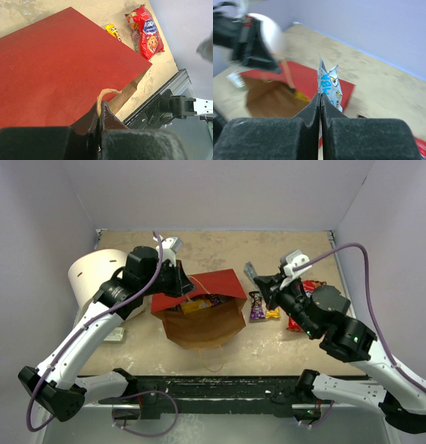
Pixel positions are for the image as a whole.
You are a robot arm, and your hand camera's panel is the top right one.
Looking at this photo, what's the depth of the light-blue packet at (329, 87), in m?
0.173m
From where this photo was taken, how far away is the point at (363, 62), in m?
0.720m
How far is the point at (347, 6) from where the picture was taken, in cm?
66.5cm
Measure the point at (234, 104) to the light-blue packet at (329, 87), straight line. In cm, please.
57.1cm
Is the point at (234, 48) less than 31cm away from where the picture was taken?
Yes
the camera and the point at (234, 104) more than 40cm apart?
Yes
